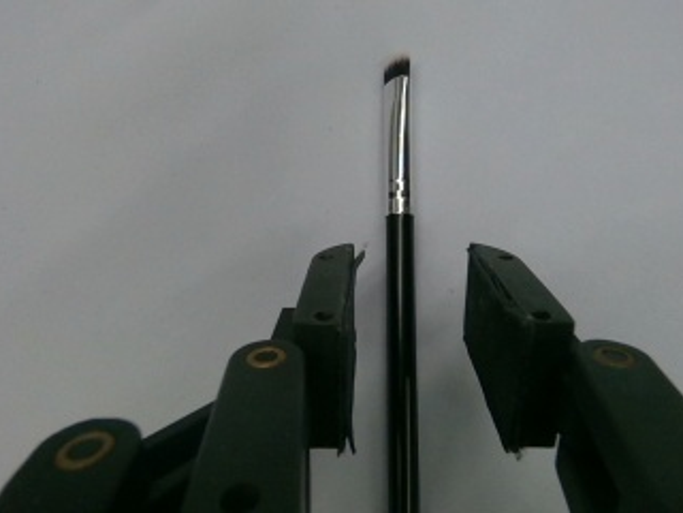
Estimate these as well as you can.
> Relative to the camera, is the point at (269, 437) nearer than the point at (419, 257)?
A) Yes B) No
A)
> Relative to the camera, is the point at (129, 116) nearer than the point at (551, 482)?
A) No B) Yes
A)
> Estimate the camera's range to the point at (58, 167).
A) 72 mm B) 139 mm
B)
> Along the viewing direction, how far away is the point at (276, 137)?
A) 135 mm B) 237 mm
A)
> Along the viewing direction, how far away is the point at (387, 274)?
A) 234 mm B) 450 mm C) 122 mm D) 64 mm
C)
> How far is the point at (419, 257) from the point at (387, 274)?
10 mm.
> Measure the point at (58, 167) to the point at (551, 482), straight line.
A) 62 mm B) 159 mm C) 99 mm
B)
